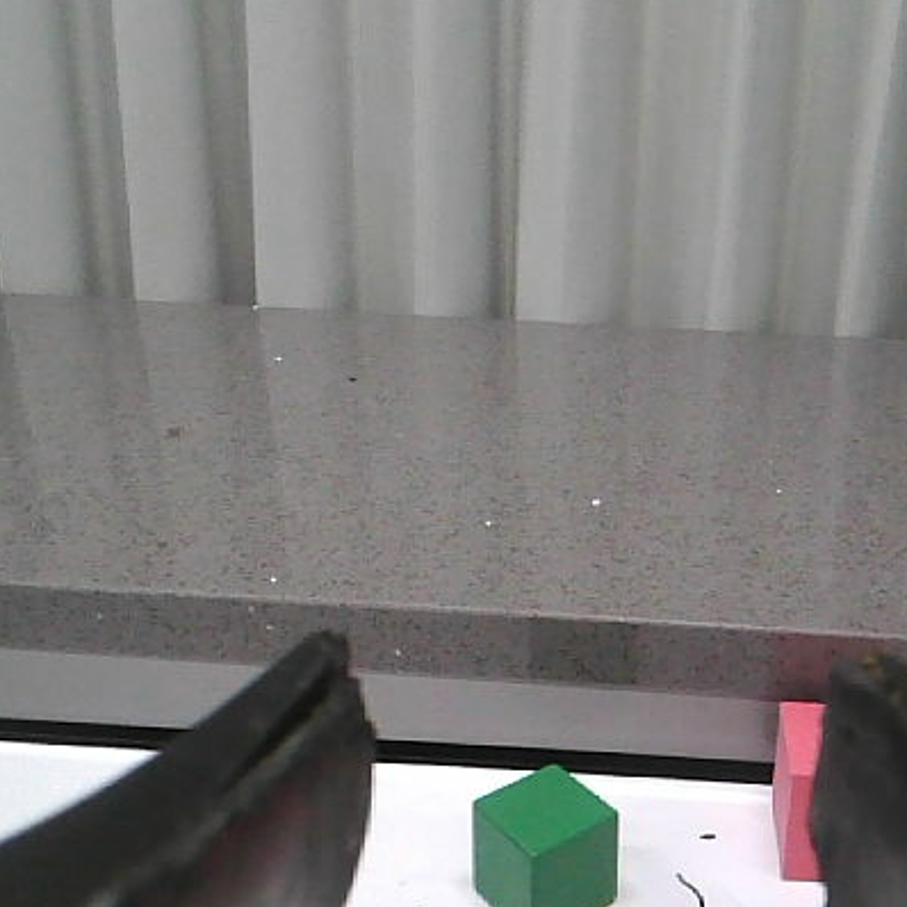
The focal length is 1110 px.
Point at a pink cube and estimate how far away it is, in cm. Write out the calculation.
Location: (798, 744)
Edges: (795, 878), (799, 703)
Size in pixels = √((799 − 795)² + (878 − 703)²) = 175 px
Actual size ≈ 8.2 cm
Distance = focal length × actual size ÷ size in pixels = 1110 × 8.2 ÷ 175 = 52.0 cm
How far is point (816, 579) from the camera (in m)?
0.625
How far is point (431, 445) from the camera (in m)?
0.811
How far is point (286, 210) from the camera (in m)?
1.157
